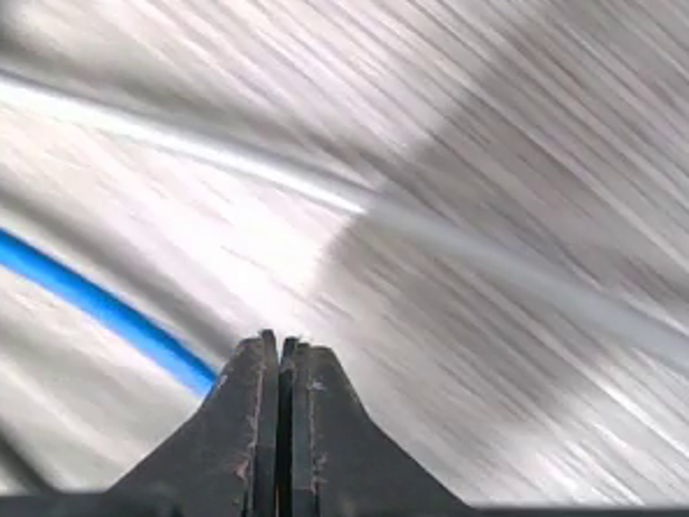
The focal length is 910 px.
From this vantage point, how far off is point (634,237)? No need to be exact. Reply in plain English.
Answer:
Seen from the camera, point (634,237) lies at a depth of 16cm.
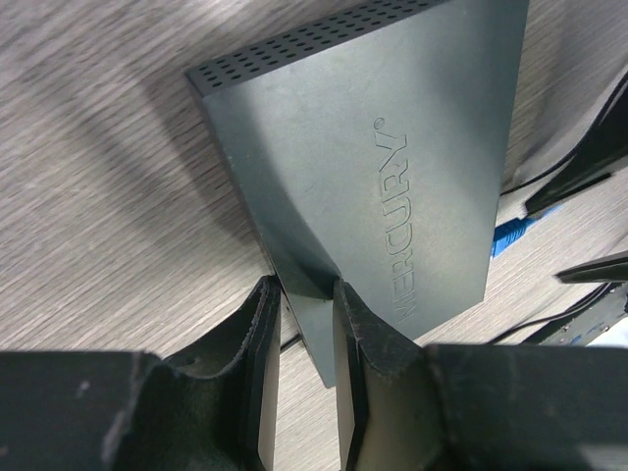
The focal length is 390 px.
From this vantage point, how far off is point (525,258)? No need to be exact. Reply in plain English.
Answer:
Seen from the camera, point (525,258) lies at a depth of 27cm.
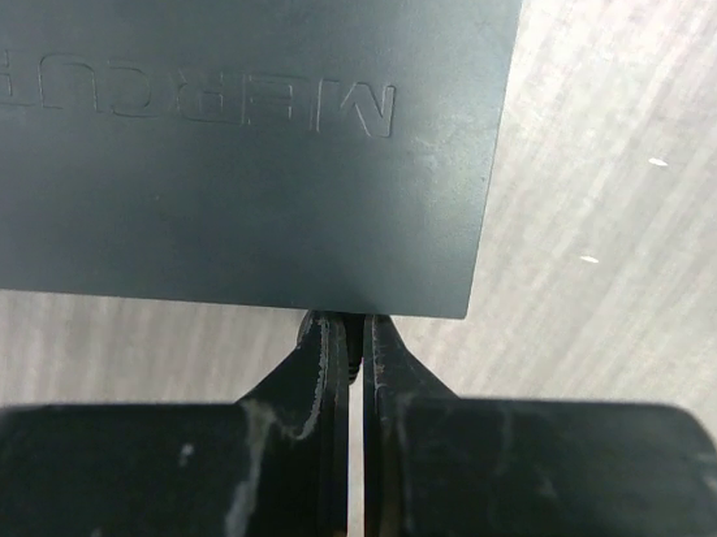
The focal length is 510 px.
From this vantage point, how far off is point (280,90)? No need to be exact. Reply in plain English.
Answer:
Seen from the camera, point (280,90) lies at a depth of 11cm.
